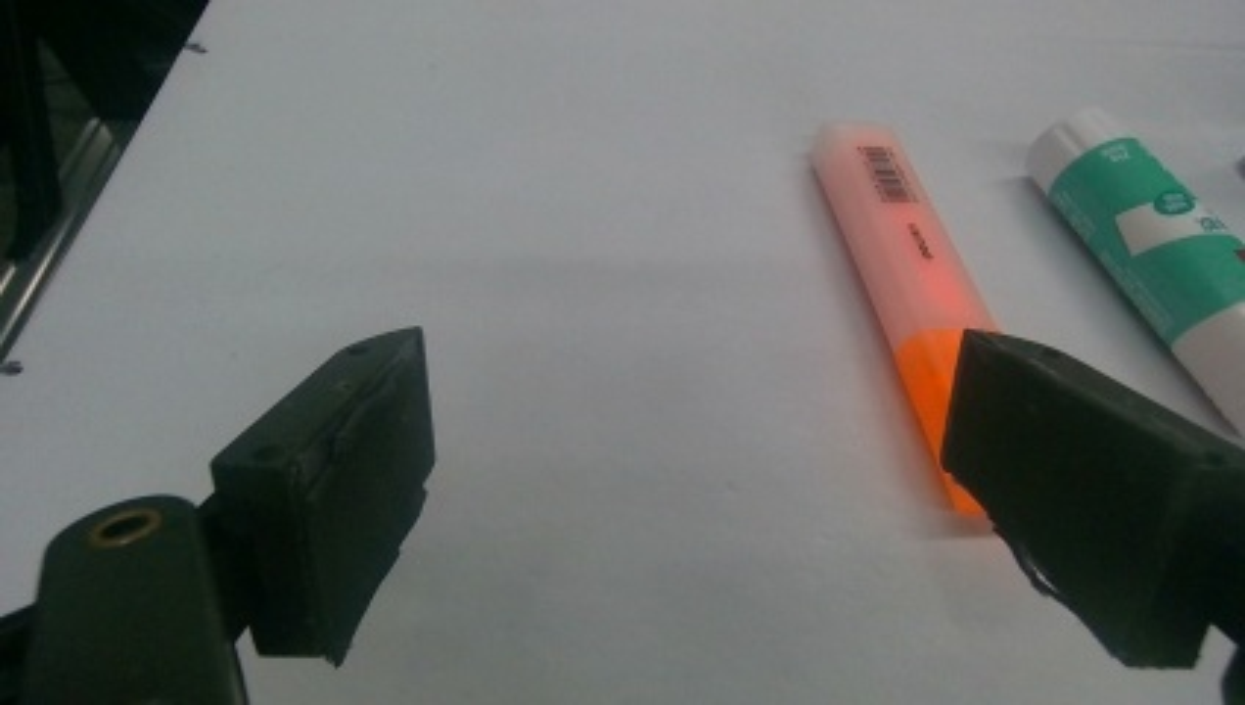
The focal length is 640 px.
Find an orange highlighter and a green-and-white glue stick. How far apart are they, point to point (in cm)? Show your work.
Orange highlighter: at (923, 292), depth ~ 15.2 cm
Green-and-white glue stick: at (1164, 245), depth ~ 16.1 cm
Gap across the image ~ 6.7 cm
Depth gap = 16.1 - 15.2 = 0.9 cm
Straight-line distance = sqrt(gap across the image**2 + depth gap**2) = sqrt(6.7**2 + 0.9**2) = 6.8 cm
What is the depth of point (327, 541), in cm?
6.7
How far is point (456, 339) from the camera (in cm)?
15.2
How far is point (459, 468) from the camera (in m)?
0.134
